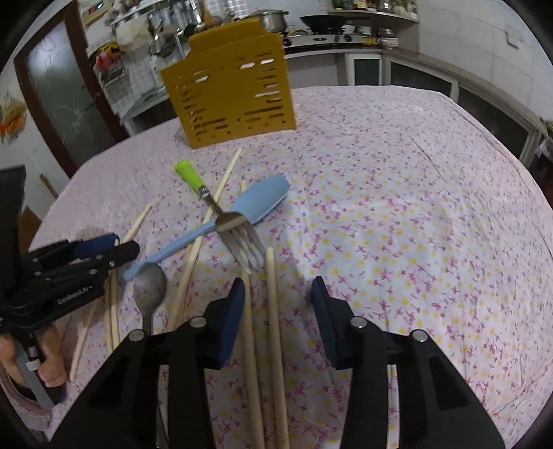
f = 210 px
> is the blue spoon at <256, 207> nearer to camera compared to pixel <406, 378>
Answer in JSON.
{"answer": false}
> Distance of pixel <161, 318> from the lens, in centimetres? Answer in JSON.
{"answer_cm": 12.8}
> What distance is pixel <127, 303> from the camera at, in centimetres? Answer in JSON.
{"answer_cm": 13.9}
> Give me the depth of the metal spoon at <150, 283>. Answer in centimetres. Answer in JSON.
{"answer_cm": 14.0}
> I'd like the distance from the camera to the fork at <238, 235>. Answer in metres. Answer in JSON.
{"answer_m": 0.155}
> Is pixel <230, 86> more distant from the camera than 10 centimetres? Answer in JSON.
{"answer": true}
